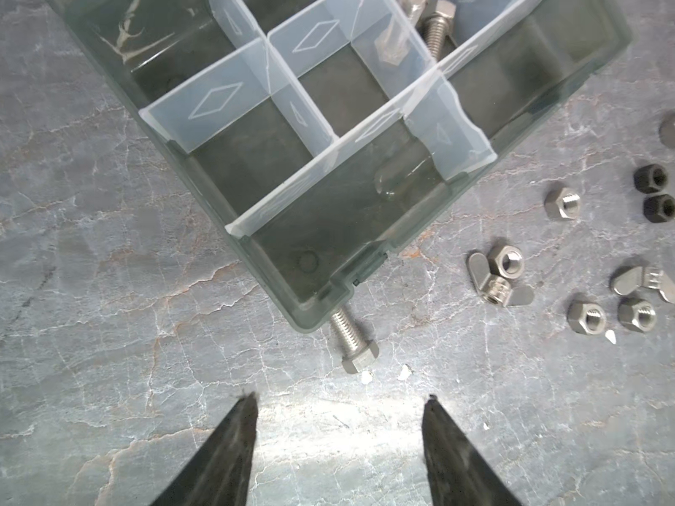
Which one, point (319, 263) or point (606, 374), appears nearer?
point (319, 263)

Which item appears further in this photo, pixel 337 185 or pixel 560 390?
pixel 560 390

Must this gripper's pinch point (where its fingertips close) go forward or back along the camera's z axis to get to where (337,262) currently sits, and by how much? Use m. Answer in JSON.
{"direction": "forward", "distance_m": 0.112}

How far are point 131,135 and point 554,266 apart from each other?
1.097 feet

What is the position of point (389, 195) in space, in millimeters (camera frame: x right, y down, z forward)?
(40, -41, 214)

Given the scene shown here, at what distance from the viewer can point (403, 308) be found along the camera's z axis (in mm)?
215

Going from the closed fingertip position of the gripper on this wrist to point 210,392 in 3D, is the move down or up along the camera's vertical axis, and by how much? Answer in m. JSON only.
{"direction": "down", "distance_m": 0.038}

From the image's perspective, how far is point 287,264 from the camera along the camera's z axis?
0.200m

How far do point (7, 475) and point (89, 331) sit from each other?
89 millimetres

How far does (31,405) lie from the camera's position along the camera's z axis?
176 millimetres

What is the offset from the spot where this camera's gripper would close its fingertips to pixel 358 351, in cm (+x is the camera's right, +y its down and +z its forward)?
(1.5, 1.2, 9.4)

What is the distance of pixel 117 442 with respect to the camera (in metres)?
0.183

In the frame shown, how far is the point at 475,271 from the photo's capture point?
0.719 feet

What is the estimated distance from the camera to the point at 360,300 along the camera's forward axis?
0.210 metres

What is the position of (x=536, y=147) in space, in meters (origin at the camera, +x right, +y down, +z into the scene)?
(0.169, -0.083, 0.237)

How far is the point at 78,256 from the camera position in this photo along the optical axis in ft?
0.595

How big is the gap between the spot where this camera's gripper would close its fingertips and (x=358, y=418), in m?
0.131

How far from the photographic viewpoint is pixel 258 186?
0.196 meters

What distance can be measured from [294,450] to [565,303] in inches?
9.58

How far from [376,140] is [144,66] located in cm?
16.3

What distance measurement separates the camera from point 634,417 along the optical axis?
24.7 centimetres

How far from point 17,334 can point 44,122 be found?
0.125 m

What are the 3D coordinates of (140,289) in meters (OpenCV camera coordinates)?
(-0.129, 0.023, 0.187)

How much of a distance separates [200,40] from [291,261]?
0.153 metres
